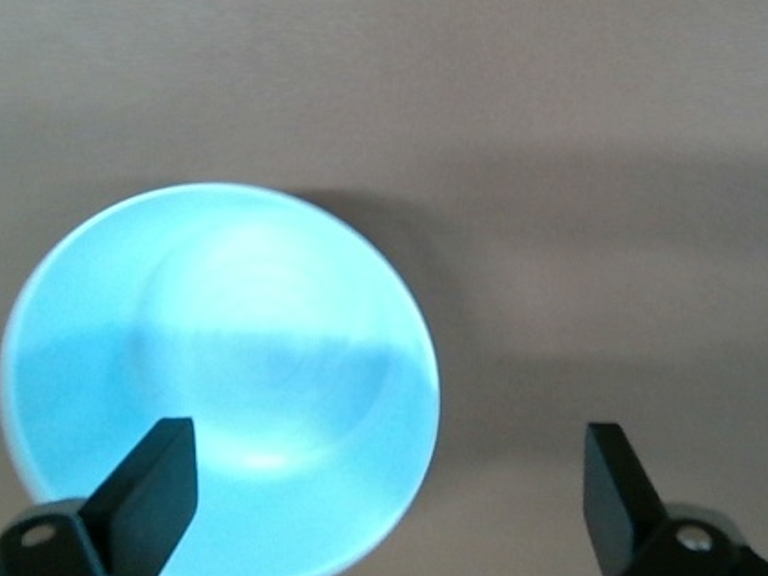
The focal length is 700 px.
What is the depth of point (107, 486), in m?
0.121
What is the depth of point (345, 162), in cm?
22.4
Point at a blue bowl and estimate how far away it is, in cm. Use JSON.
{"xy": [223, 305], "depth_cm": 22.3}
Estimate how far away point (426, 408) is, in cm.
19.7
